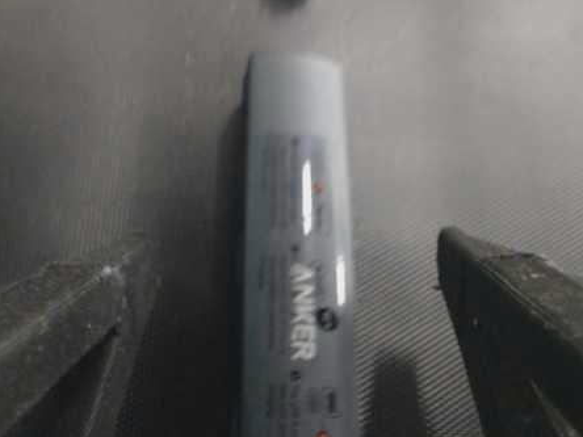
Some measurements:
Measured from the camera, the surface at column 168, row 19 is 18.3 centimeters away.
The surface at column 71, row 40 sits 17.8 centimeters from the camera.
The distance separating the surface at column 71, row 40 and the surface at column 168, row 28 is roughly 2.1 centimeters.
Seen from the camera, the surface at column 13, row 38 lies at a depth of 17.7 centimeters.
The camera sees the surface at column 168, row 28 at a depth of 18.2 centimeters.
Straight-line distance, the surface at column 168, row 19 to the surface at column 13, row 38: 3.3 centimeters.
